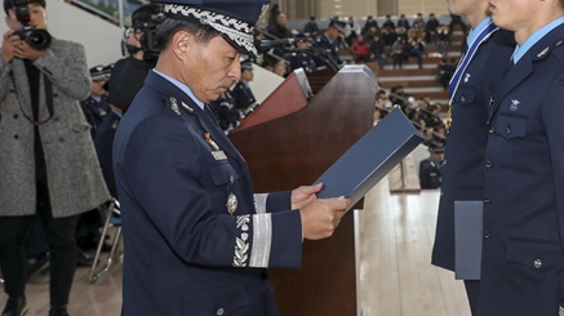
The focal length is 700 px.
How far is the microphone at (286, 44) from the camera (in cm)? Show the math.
Edge pixels: (257, 47), (310, 41)
True span across the view ≈ 22.4 cm
Span in the image = √((310 − 257)² + (47 − 41)²) = 53 px
Distance from the camera = focal length × true span ÷ span in the image = 700 × 22.4 ÷ 53 = 295.8 cm
